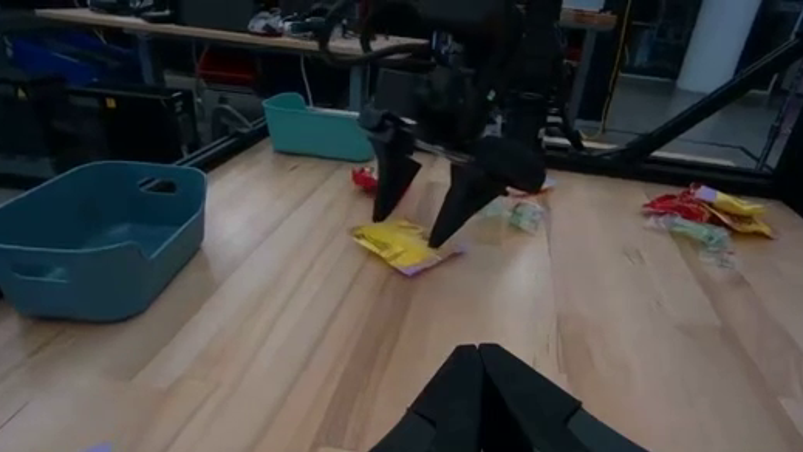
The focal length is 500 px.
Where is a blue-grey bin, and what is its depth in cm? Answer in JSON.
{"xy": [85, 276], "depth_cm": 30.2}
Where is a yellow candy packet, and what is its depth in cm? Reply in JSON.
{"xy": [395, 240], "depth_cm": 45.1}
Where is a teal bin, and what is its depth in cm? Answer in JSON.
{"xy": [311, 132], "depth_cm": 63.8}
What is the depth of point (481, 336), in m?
0.35
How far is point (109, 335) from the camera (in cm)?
31.7
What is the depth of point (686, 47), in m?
4.21
